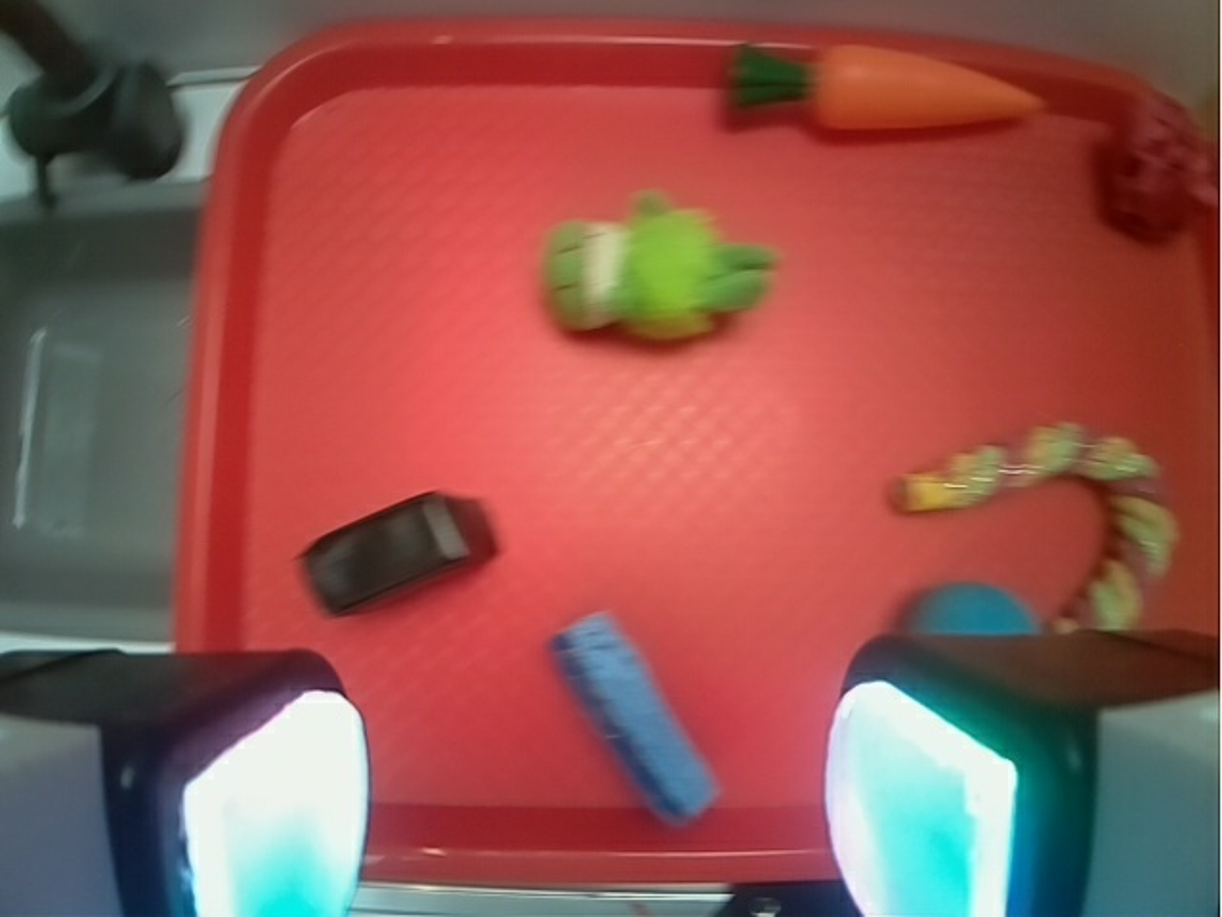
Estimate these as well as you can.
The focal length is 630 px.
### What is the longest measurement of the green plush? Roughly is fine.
Approximately 7 centimeters.

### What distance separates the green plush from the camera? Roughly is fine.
Approximately 20 centimeters.

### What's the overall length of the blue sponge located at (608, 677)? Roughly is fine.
Approximately 7 centimeters.

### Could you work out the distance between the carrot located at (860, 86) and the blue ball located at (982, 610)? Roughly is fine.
Approximately 19 centimeters.

